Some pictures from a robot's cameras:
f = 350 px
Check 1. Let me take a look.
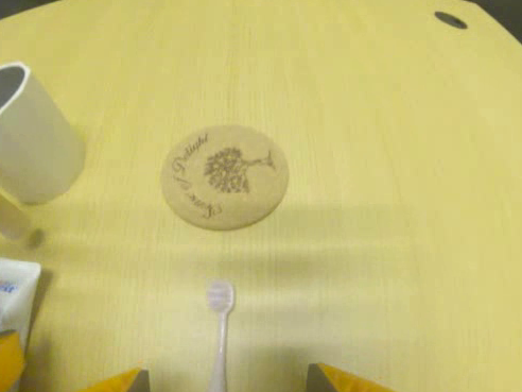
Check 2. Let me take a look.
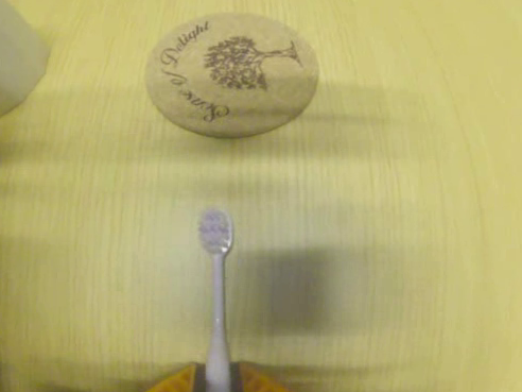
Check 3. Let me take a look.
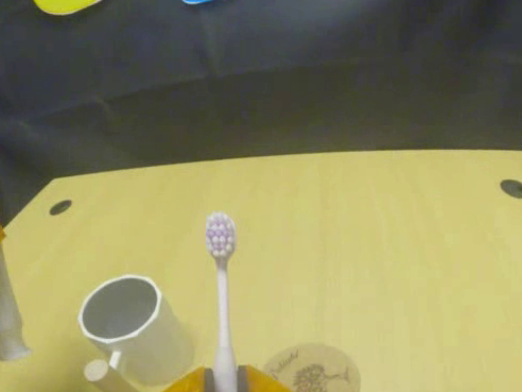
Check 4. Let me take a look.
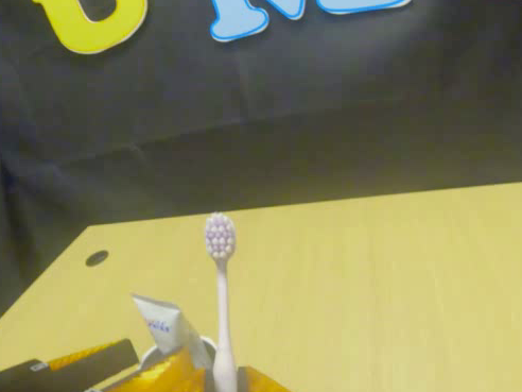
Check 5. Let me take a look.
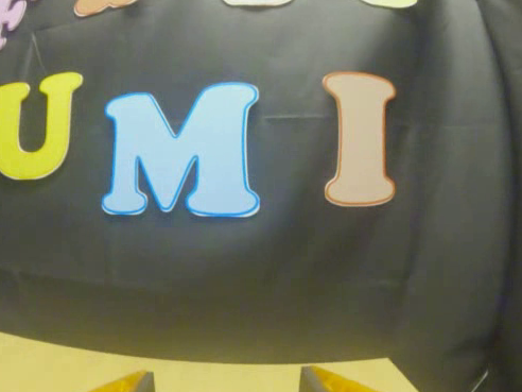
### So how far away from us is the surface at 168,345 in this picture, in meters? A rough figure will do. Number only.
0.67

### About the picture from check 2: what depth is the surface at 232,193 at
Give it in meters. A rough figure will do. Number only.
0.15

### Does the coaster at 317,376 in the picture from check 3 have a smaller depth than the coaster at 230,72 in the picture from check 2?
No.

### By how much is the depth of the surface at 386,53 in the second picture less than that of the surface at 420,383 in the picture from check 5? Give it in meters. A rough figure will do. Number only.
0.44

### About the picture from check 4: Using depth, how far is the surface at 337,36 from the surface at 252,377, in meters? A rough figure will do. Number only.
0.53

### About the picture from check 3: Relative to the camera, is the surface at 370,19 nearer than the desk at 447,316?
No.

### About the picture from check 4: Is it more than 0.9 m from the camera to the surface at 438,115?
No.

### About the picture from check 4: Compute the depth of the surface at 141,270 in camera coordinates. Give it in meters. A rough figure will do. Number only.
0.55

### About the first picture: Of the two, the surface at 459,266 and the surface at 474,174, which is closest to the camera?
surface at 459,266

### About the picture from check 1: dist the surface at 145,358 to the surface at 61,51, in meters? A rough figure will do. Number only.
0.42

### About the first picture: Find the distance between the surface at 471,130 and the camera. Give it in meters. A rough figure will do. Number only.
0.27

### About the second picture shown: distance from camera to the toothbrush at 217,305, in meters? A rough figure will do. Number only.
0.14

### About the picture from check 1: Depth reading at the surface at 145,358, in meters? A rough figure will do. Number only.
0.17

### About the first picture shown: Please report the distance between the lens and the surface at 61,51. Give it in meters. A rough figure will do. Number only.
0.35

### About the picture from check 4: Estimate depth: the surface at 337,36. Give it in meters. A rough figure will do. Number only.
0.48

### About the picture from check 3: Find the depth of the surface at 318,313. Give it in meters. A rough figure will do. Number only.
0.33

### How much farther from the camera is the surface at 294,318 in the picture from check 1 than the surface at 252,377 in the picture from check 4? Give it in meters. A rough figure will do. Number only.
0.07

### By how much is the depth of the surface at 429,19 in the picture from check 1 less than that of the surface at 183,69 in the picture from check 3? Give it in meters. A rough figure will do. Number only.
0.21

